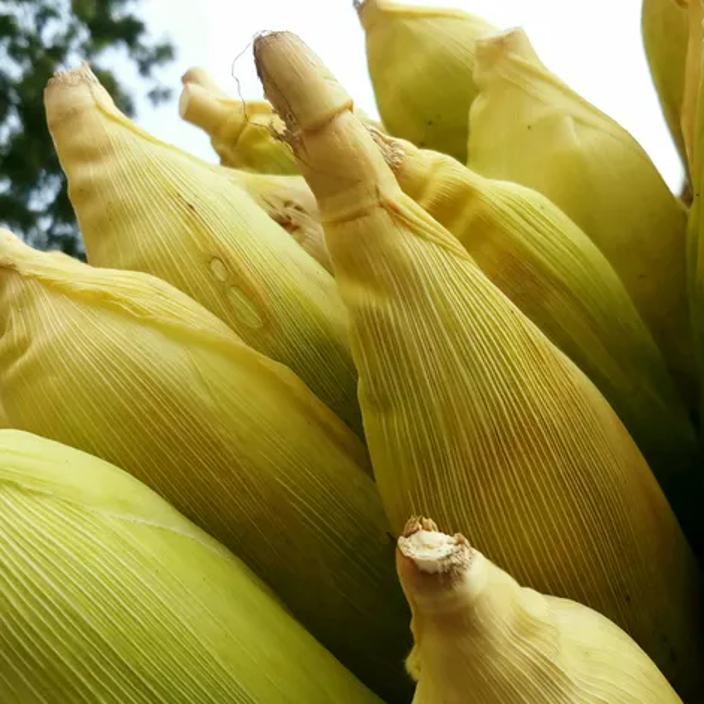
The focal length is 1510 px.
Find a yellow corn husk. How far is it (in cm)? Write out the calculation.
Location: (586, 183)
Opposite edges: (479, 42), (691, 389)
Apparent size = √((691 − 479)² + (389 − 42)²) = 407 px
True size ≈ 13.5 cm
Distance = focal length × true size / apparent size = 1510 × 13.5 / 407 = 50.1 cm
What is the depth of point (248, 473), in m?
0.42
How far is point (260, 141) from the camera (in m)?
0.62
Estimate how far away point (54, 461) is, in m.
0.39
